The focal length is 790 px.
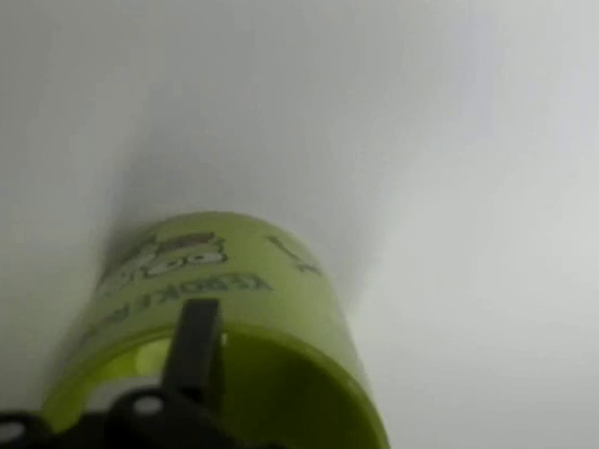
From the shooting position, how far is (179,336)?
13.9cm

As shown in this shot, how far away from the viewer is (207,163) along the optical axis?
25.6 cm

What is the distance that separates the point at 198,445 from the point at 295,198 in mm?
162

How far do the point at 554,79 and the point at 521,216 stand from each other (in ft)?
0.153

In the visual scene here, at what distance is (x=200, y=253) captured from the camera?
0.725 ft

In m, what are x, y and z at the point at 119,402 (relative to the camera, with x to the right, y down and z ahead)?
(-0.026, 0.026, 0.115)

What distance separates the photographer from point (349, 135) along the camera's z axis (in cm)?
25.7

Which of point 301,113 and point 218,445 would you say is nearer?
point 218,445

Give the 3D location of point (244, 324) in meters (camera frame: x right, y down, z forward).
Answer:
(-0.012, 0.022, 0.176)

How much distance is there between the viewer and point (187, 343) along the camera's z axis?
0.136 meters

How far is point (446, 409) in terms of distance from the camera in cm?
29.1

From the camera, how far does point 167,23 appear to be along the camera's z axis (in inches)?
9.52

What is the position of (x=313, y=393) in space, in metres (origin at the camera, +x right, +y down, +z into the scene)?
(0.004, 0.052, 0.243)

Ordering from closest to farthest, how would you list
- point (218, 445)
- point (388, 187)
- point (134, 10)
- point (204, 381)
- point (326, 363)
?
1. point (218, 445)
2. point (204, 381)
3. point (326, 363)
4. point (134, 10)
5. point (388, 187)

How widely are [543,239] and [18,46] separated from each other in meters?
0.182

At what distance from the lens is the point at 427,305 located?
0.912 feet

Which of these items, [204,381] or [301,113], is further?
[301,113]

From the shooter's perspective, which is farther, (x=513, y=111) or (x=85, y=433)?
(x=513, y=111)

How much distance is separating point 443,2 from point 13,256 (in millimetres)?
160

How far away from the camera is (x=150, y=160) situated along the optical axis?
0.254m

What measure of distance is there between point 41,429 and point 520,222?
0.198m

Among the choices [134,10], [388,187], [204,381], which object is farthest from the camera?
[388,187]

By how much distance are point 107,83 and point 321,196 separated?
0.077 meters
